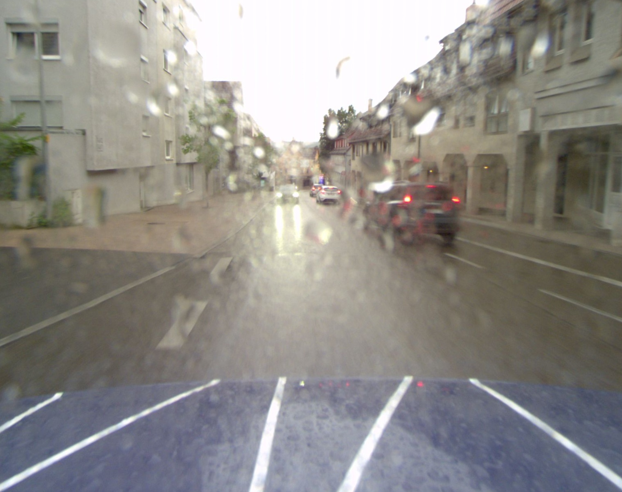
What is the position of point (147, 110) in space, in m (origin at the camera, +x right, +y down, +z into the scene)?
(-8.31, -6.80, 17.50)

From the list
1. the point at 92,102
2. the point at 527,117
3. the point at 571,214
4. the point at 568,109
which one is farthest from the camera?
the point at 571,214

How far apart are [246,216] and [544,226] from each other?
12.1 m

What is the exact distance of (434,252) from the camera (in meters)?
9.46

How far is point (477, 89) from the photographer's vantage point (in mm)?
17864

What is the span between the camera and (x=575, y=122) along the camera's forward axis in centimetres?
1103

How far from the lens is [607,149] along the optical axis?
532 inches

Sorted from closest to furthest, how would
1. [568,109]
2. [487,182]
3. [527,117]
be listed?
1. [568,109]
2. [527,117]
3. [487,182]

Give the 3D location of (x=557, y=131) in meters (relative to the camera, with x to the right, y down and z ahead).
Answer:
(7.60, -3.62, 11.79)

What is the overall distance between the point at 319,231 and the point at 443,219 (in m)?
5.05

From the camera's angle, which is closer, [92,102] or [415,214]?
[415,214]

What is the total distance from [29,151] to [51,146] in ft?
3.57

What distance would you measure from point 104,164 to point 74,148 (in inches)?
66.7

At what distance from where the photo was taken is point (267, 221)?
16.4m

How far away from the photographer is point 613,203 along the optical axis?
12758 millimetres

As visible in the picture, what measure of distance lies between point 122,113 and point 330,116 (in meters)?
64.8

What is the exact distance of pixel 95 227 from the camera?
39.5 ft

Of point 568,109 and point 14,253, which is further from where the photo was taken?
point 568,109

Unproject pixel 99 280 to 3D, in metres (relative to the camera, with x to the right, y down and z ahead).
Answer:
(-3.82, 0.60, 6.59)

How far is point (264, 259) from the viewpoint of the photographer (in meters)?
8.46

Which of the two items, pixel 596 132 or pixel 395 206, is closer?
pixel 395 206

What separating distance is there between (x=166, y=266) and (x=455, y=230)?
6.49m

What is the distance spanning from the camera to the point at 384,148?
113 ft
